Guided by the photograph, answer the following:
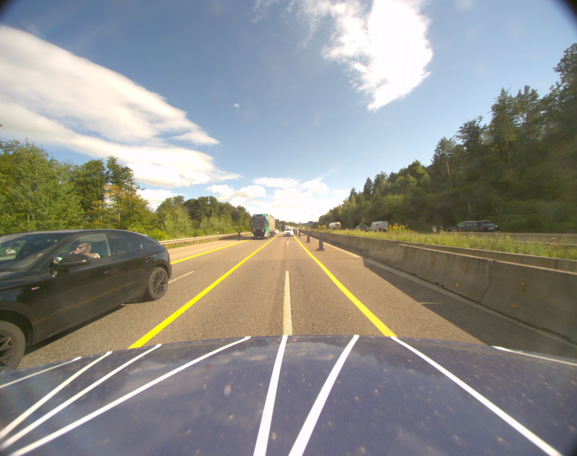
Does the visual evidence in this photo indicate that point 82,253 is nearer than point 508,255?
Yes

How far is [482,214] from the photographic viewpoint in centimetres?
3076

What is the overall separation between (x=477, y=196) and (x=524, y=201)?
22.9 feet

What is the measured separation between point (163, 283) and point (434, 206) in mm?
46564

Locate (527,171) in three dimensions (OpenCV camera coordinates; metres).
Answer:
(41.98, -9.96, 37.59)

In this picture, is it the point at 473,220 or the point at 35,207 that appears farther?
the point at 473,220

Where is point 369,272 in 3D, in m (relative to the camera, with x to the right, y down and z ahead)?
(2.86, 1.57, 7.42)

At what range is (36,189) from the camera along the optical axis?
1814cm

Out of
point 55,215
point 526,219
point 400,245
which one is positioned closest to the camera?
point 400,245

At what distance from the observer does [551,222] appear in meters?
22.2

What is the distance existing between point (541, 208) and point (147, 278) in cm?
4061

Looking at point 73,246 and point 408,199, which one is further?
point 408,199

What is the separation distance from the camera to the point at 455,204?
35265 millimetres

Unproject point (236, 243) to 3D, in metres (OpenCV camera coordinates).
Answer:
(-5.97, 1.80, 24.08)

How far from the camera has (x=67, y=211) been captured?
20.8 m

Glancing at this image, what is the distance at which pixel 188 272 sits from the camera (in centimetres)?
838

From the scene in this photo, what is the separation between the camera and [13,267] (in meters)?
3.44

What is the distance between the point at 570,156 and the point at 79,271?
64992 millimetres

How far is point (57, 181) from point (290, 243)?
22873mm

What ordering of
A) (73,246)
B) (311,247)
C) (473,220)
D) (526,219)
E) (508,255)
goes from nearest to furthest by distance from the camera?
(73,246) → (508,255) → (311,247) → (526,219) → (473,220)

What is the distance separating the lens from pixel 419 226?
44.0m

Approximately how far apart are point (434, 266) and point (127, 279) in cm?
694

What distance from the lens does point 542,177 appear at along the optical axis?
35.9 meters
